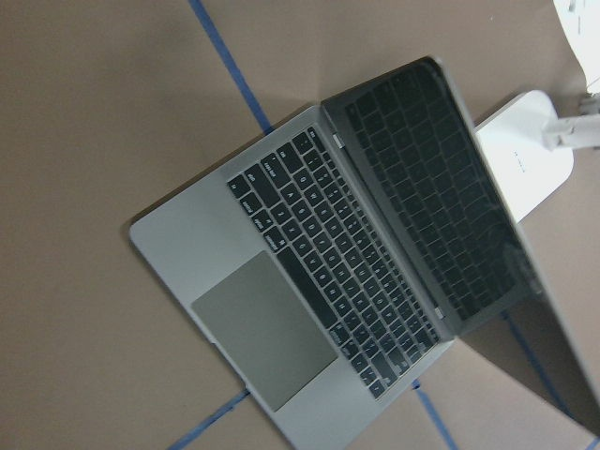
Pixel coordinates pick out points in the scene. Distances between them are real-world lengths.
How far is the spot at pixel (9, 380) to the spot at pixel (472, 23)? 0.566 m
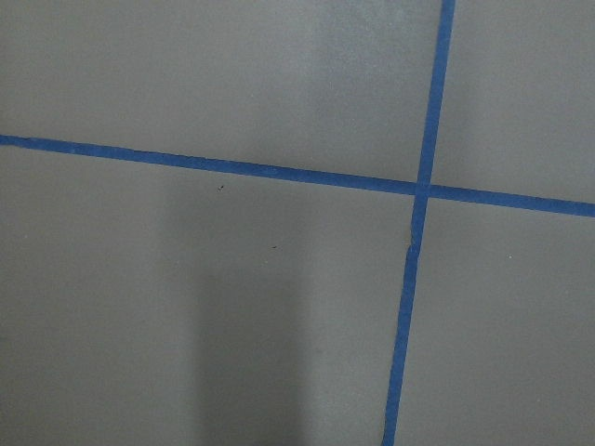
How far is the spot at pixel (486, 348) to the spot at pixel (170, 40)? 0.353 m
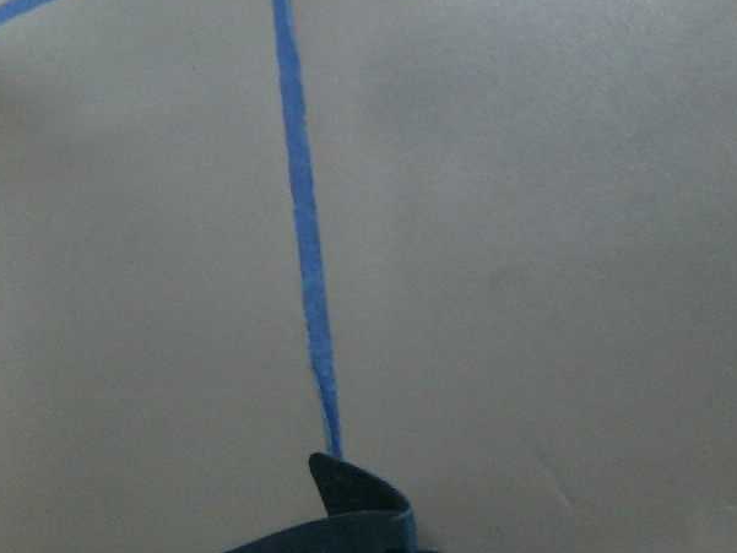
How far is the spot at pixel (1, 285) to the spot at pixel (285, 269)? 0.162 m
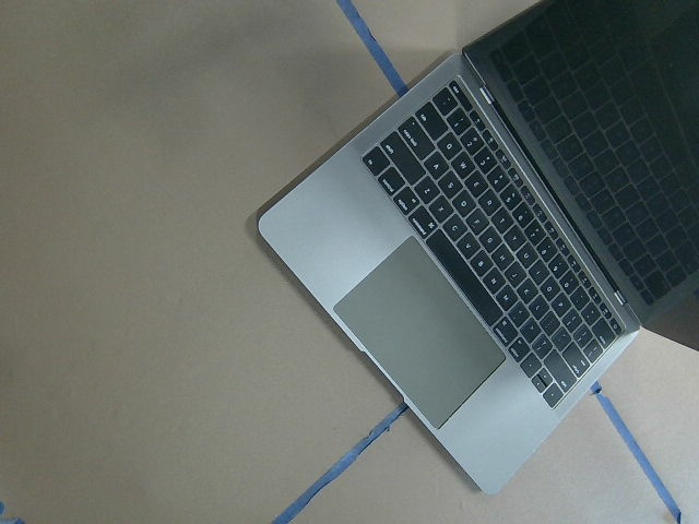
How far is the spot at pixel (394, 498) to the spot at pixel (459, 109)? 0.316 m
